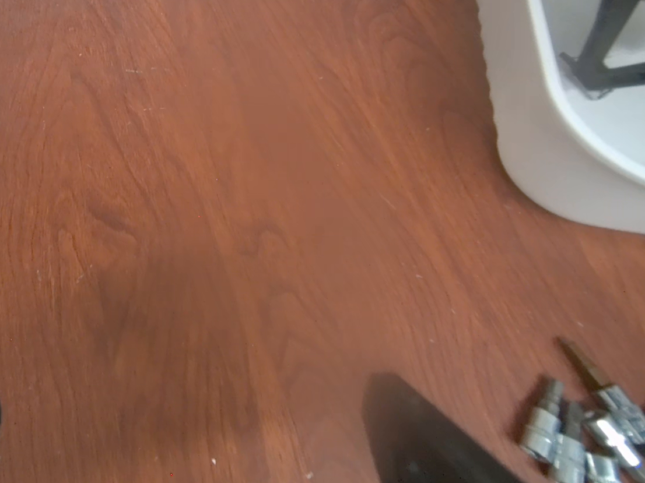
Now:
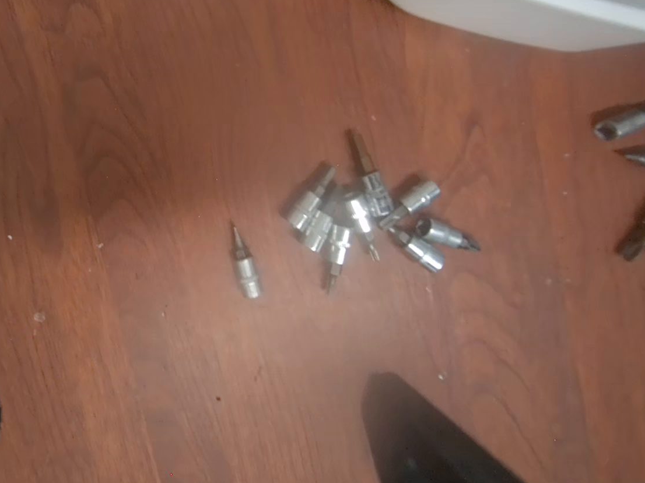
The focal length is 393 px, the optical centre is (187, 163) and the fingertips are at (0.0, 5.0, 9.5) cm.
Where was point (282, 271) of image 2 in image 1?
out of view
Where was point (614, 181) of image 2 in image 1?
out of view
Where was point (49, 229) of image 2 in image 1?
[253, 452]
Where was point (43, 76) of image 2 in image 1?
[241, 292]
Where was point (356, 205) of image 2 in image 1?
[607, 428]
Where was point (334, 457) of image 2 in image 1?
out of view
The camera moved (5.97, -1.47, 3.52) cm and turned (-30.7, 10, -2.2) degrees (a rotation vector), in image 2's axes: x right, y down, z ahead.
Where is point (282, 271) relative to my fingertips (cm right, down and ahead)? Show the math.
In image 1: out of view, so can't triangulate
Depth ≈ 20.1 cm
Right of the camera ≈ 4.9 cm
Down from the camera ≈ 5.2 cm
Offset = (right, down, depth) - fingertips = (4.9, 5.2, 20.1) - (0.0, 5.0, 9.5) = (4.9, 0.2, 10.6) cm
Between the fingers? no
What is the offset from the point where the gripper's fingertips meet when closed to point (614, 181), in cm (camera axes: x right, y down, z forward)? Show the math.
In image 1: out of view, so can't triangulate
Depth ≈ 20.6 cm
Right of the camera = (x - centre x) · depth / focal length = (614 - 187) · 20.6 / 393 = 22.4 cm
Down from the camera = (y - centre y) · depth / focal length = (181 - 163) · 20.6 / 393 = 0.9 cm
Offset = (right, down, depth) - fingertips = (22.4, 0.9, 20.6) - (0.0, 5.0, 9.5) = (22.4, -4.1, 11.1) cm
Between the fingers? no
